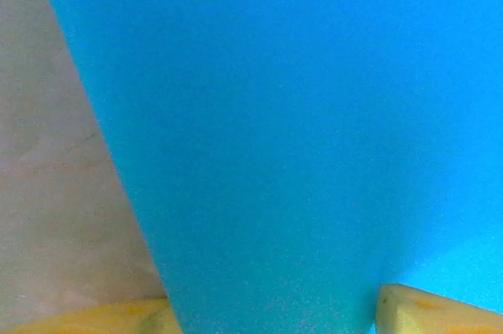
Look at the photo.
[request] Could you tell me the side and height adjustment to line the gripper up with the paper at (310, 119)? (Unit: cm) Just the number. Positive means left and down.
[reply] [-0.6, -4.6]
